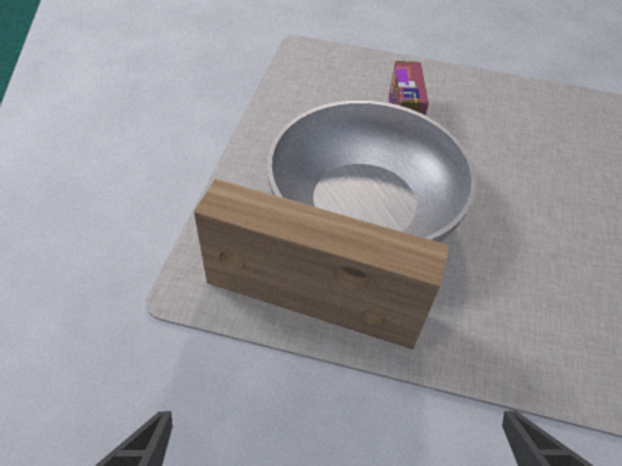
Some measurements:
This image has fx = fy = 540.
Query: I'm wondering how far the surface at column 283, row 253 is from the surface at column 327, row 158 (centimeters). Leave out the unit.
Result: 15
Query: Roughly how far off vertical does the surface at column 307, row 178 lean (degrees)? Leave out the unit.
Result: 65
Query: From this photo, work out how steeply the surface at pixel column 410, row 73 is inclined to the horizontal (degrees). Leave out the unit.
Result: 0
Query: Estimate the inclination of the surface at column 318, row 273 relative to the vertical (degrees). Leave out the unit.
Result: 0
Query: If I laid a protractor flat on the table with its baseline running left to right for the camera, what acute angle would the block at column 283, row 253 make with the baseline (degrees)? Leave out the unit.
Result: 19
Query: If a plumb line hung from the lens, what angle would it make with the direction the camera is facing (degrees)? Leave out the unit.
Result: 39
